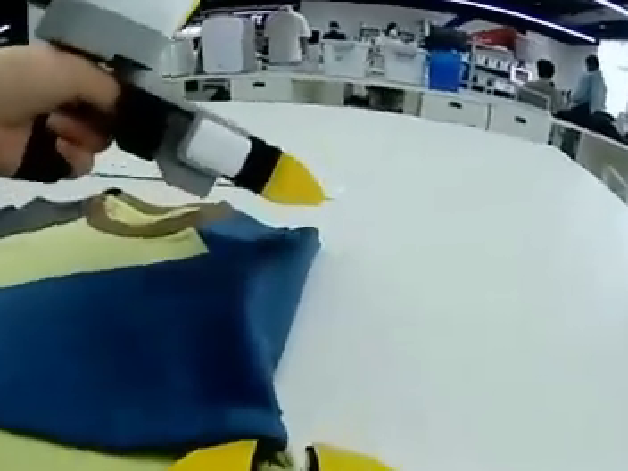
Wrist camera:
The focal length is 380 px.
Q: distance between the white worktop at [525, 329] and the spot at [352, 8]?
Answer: 647.8 centimeters.
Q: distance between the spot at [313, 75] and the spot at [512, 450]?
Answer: 226.4 centimeters.
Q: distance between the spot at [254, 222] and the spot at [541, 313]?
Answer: 21.2 centimeters.
